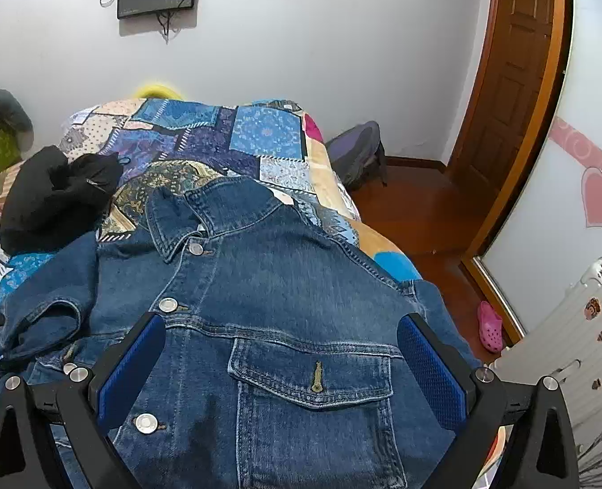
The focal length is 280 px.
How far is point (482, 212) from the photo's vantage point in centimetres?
160.6

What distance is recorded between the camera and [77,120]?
0.50 meters

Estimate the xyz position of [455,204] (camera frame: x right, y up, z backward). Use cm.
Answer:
(105.8, 26.6, -165.5)

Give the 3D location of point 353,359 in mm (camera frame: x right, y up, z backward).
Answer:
(44, -92, -204)

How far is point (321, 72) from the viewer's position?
4.344ft

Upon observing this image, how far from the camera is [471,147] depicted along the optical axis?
1629mm

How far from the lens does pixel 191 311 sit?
204 millimetres

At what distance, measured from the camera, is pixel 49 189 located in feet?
0.95

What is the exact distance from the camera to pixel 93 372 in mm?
58

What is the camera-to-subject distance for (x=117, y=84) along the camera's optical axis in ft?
3.35

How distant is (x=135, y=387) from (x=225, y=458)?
0.335 feet

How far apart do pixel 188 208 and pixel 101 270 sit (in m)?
0.14

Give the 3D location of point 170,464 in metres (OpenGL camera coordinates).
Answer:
(-0.075, -0.133, -0.111)

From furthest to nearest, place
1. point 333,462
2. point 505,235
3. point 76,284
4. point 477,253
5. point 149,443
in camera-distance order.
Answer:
1. point 477,253
2. point 505,235
3. point 76,284
4. point 333,462
5. point 149,443

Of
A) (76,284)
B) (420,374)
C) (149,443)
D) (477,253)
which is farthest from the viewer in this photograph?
(477,253)

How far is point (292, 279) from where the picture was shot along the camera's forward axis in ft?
0.93

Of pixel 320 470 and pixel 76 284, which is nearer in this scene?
pixel 320 470

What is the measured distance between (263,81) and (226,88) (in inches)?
7.99

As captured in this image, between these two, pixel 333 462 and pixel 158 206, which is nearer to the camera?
pixel 333 462

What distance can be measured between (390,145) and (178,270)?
186.4 cm

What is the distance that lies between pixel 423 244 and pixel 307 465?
1309 millimetres

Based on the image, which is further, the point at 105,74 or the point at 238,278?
the point at 105,74

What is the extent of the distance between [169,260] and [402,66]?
1.75 meters
